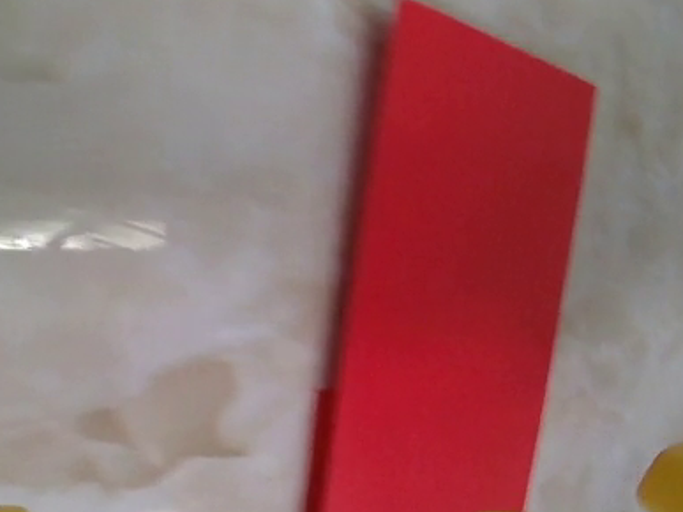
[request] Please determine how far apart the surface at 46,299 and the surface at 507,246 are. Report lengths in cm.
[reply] 15.2
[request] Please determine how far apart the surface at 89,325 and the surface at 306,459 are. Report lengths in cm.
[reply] 7.3
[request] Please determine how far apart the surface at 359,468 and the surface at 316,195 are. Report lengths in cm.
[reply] 7.8
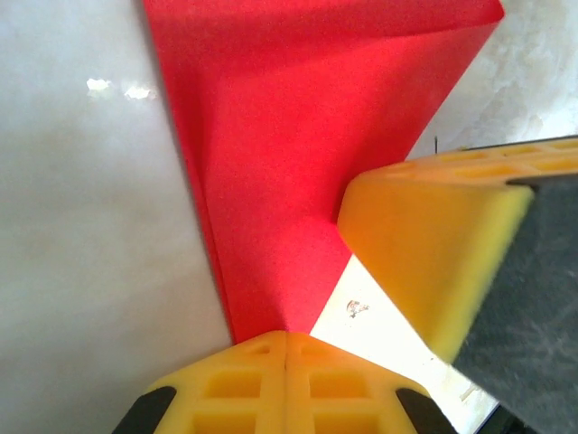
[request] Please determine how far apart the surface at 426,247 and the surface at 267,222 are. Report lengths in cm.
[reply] 3.2
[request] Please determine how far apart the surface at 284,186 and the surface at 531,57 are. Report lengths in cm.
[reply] 12.4
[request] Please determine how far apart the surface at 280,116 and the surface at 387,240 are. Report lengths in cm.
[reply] 3.3
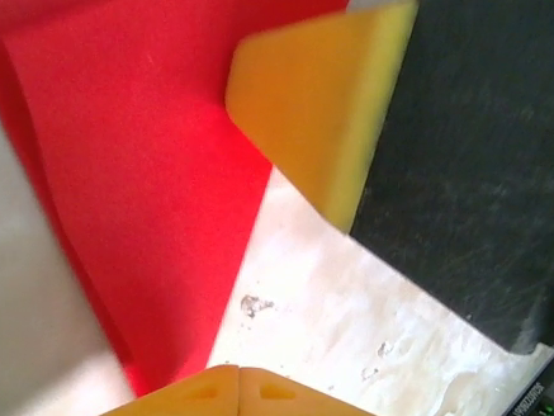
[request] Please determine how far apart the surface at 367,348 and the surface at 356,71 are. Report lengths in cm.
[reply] 13.2
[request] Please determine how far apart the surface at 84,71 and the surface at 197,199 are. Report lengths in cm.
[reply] 3.5
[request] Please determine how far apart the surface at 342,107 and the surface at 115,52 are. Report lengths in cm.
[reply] 4.0
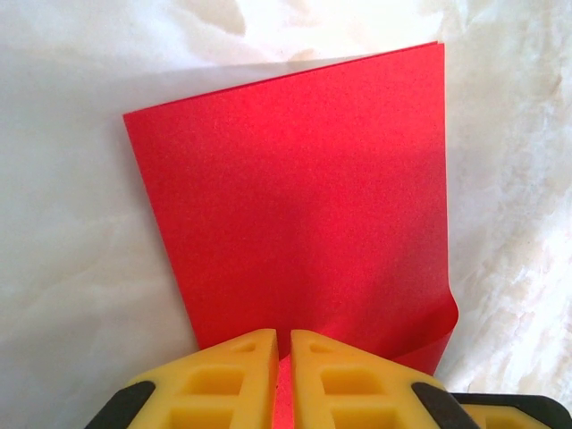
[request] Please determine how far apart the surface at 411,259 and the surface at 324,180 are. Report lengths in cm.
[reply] 4.9
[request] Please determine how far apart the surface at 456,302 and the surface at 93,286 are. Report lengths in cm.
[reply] 13.4
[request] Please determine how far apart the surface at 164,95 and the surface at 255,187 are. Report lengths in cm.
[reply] 2.6
